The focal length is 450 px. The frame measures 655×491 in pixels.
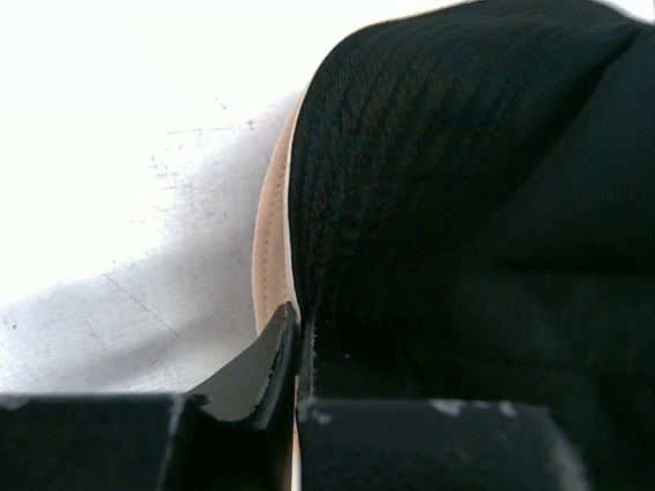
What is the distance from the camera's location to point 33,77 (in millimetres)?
195

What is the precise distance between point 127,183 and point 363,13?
19.3 centimetres

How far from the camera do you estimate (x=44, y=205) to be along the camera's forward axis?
193 mm

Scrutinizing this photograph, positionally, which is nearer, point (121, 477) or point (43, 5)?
point (121, 477)

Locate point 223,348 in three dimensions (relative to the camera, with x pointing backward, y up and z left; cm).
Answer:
(-23.2, -5.4, 5.4)

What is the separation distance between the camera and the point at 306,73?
0.898 feet

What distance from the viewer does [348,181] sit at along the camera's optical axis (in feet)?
0.54

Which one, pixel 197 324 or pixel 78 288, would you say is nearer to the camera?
pixel 78 288

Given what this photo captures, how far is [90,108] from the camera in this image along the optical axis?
0.21 m

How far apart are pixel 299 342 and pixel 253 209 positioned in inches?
5.66

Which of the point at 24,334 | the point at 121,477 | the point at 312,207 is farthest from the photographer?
the point at 24,334

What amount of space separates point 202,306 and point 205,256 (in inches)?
0.99

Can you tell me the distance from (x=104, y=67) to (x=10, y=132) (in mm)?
51

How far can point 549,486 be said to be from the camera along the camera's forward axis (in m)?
0.03

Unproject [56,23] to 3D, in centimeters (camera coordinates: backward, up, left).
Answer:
(-20.2, 9.9, 12.1)

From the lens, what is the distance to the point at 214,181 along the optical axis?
0.776 feet

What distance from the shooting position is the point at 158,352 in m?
0.21

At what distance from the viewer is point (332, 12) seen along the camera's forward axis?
28.8 centimetres

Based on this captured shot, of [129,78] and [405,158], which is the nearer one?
[405,158]

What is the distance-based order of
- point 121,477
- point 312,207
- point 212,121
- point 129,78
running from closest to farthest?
point 121,477, point 312,207, point 129,78, point 212,121

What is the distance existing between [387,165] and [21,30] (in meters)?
0.17

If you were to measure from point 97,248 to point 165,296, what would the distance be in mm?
38

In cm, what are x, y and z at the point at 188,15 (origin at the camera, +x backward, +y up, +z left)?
(-23.5, 11.9, 7.2)
